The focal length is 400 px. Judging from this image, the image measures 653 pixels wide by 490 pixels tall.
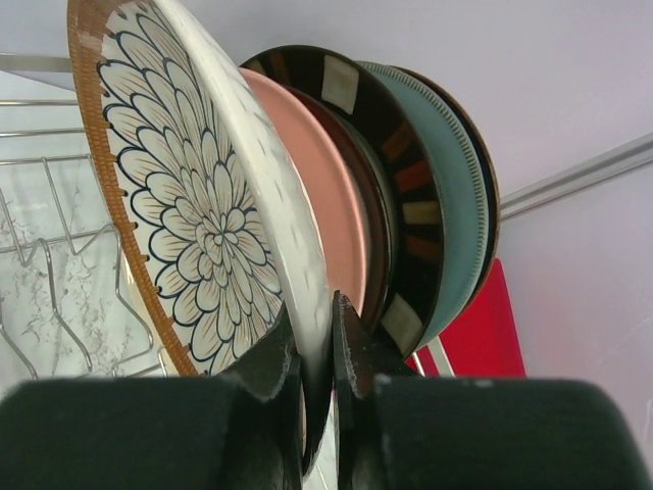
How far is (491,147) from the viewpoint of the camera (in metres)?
0.480

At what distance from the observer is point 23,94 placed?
0.311 metres

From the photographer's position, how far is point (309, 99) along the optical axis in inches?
8.48

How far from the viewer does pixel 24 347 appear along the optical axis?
269mm

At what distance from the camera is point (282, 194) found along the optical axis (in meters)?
0.093

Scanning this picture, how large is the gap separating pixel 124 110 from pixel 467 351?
0.473m

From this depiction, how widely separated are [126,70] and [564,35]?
329mm

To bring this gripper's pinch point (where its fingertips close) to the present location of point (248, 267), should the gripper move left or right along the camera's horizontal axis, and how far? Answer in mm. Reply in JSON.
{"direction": "left", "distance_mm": 35}

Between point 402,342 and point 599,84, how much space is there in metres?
0.340

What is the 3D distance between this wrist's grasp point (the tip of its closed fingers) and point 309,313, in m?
0.052

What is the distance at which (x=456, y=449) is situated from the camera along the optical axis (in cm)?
3.1

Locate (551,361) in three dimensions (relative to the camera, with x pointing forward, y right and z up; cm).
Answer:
(55.9, 32.1, -16.4)

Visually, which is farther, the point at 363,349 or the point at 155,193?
the point at 155,193

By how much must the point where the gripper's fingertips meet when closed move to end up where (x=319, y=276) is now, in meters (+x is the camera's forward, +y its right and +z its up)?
(-0.049, 0.001, 0.013)

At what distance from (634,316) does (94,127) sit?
59.3 centimetres

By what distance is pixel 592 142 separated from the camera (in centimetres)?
48.0

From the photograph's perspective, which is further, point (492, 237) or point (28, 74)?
point (28, 74)

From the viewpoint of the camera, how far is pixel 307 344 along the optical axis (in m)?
0.095

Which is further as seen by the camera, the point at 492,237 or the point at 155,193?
the point at 492,237

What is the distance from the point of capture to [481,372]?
0.518m

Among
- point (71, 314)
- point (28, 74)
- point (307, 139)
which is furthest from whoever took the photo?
point (28, 74)

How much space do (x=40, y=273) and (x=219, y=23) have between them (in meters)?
0.223

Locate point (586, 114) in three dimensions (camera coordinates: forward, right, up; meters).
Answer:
(0.426, 0.282, 0.141)

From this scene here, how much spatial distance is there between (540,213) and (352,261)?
514 mm

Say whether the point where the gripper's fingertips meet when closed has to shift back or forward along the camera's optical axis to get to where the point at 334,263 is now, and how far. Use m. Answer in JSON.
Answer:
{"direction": "forward", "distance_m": 0.048}

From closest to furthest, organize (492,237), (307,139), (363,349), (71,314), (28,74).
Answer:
(363,349)
(307,139)
(492,237)
(71,314)
(28,74)

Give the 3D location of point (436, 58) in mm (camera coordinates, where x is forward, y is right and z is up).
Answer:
(335, 94, 158)
